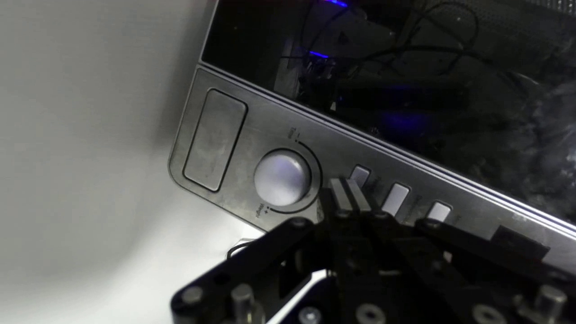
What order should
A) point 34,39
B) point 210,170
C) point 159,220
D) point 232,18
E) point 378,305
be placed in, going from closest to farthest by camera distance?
point 378,305 < point 34,39 < point 232,18 < point 210,170 < point 159,220

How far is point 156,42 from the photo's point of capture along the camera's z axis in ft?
0.600

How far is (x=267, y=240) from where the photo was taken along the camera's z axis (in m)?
0.110

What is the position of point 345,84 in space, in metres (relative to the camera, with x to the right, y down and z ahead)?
(0.030, -0.041, 0.173)

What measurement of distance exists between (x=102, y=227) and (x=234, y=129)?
0.353 ft

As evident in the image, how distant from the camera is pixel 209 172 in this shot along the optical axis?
0.208 metres

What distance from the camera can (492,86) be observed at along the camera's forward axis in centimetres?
15.3

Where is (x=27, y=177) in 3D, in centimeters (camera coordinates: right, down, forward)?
(-11.6, 0.6, 14.6)

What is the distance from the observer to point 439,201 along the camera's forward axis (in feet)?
0.555

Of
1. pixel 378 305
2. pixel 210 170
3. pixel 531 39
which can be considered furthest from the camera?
pixel 210 170

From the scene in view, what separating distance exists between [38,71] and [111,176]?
0.082m

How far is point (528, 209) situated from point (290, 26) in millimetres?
149

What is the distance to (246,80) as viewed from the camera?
0.189m

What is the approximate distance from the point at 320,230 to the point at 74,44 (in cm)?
12.8

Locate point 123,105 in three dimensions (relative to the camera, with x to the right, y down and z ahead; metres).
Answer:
(-0.091, -0.032, 0.181)

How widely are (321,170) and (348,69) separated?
5.6cm

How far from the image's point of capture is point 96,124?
6.68 inches

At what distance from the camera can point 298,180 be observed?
181 mm

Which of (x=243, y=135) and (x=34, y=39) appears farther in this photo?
(x=243, y=135)

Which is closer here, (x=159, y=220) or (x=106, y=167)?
(x=106, y=167)

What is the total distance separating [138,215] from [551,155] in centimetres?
25.7

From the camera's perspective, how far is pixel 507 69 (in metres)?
0.150

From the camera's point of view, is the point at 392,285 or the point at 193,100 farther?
the point at 193,100
